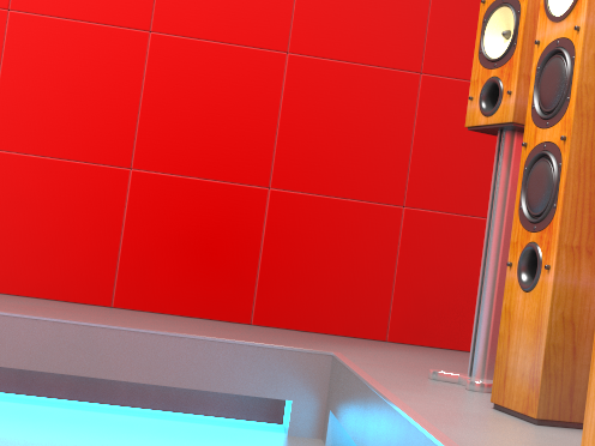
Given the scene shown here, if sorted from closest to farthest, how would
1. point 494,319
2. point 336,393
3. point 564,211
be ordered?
point 564,211 < point 494,319 < point 336,393

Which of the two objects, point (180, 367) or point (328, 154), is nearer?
point (180, 367)

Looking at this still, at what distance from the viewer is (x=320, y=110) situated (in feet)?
12.8

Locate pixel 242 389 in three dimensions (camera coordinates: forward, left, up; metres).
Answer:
(3.05, 0.16, -0.47)

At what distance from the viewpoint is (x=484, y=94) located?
8.65ft

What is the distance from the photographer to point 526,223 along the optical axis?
2.14m

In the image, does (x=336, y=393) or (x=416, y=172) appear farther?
(x=416, y=172)

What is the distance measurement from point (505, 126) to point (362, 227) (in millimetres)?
1392

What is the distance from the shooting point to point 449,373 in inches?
103

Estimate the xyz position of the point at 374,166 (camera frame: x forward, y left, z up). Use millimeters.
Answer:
(3902, -285, 209)

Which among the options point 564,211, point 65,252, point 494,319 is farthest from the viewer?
point 65,252

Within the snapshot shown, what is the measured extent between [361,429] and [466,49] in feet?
6.48

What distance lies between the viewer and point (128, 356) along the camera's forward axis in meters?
3.02

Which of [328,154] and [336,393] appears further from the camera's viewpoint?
[328,154]

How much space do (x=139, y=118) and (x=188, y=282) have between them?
62 centimetres

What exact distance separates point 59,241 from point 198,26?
3.01 feet

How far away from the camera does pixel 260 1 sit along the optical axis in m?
3.89

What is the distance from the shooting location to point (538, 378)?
6.56 ft

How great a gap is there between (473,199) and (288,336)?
0.92 m

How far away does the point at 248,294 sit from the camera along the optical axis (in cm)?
385

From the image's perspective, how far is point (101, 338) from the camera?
3019mm

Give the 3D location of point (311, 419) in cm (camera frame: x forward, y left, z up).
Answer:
(306, -4, -56)

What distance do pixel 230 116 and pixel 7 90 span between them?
790 millimetres
